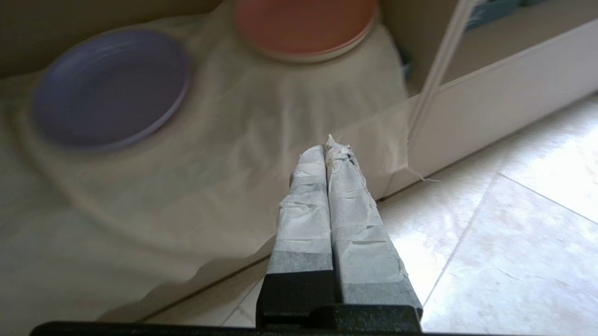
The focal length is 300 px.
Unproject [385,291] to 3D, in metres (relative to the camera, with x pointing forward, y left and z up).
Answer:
(0.067, -0.019, -0.028)

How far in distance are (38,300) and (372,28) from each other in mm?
572

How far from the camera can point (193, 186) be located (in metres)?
0.374

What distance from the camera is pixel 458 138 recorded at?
0.726 meters

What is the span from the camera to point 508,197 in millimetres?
830

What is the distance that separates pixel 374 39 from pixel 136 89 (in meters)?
0.325

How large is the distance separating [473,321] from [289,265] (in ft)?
2.564

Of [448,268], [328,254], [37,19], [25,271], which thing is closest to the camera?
[328,254]

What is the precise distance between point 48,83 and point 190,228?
0.261 m

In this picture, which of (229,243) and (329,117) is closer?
(329,117)

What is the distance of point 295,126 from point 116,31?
0.994 feet

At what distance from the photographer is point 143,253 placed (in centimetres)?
40.8

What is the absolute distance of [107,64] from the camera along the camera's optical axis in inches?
16.72

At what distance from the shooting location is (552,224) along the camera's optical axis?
78.7cm

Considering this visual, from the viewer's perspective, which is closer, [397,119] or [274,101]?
[274,101]

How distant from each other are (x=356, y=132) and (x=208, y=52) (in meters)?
0.237

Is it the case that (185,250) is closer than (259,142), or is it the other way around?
(259,142)

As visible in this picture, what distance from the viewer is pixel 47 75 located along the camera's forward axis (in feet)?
1.266

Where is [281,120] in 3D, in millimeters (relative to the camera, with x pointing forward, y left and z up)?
(384, 22, 60)

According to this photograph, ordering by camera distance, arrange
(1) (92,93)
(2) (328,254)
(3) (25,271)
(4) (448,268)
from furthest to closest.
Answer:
(4) (448,268)
(1) (92,93)
(3) (25,271)
(2) (328,254)

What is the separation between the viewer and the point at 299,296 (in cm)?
6.6

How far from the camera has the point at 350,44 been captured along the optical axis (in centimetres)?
37.9

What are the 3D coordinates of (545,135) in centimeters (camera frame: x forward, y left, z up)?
(94.1, -78.4, 10.3)
